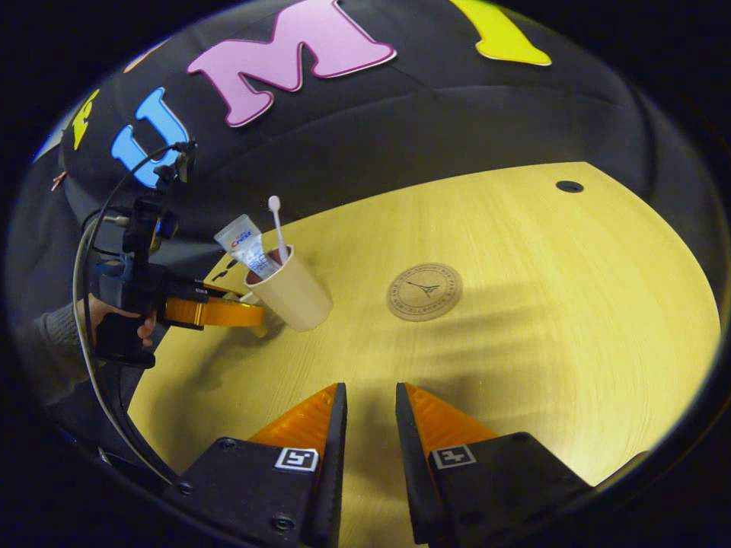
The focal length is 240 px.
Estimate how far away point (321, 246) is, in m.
0.462
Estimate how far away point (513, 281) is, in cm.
23.5
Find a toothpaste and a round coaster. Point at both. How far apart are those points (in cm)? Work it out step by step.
Toothpaste: at (240, 238), depth ≈ 26.9 cm
Round coaster: at (426, 286), depth ≈ 28.7 cm
Offset across the image ≈ 23.6 cm
Depth offset = 28.7 - 26.9 = 1.8 cm
Total distance = √(offset across the image² + depth offset²) = √(23.6² + 1.8²) = 23.7 cm
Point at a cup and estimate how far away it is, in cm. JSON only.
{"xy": [291, 291], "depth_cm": 26.8}
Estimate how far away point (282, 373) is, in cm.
27.7
